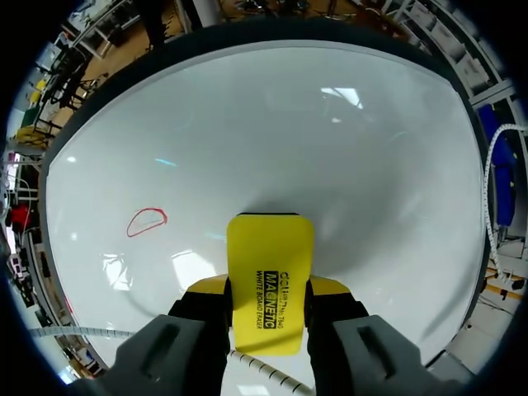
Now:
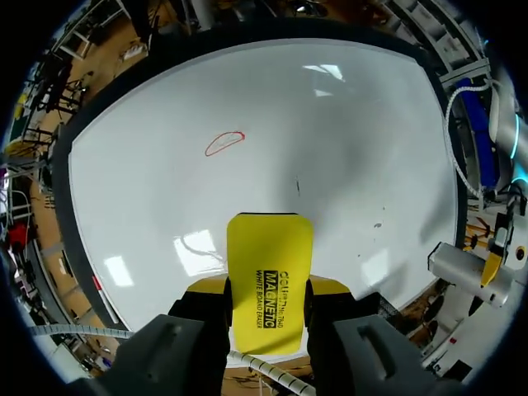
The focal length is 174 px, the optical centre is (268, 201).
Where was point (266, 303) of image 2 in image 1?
moved
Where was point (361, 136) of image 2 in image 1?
[373, 224]
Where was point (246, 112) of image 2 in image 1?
[170, 177]
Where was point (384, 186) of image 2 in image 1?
[390, 297]
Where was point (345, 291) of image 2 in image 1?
on the gripper
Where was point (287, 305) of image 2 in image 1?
moved
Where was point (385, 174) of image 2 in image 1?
[398, 280]
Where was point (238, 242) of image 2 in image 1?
moved
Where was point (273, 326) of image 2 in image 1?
moved
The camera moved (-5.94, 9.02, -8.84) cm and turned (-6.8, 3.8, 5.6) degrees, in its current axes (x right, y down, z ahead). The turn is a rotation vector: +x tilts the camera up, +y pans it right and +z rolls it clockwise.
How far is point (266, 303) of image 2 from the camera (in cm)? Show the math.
In image 1: it moved, so can't triangulate
Estimated depth ≈ 8.6 cm
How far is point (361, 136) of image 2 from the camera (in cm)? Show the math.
In image 1: (373, 224)
Lens distortion: too large to triangulate
Estimated depth ≈ 21.4 cm
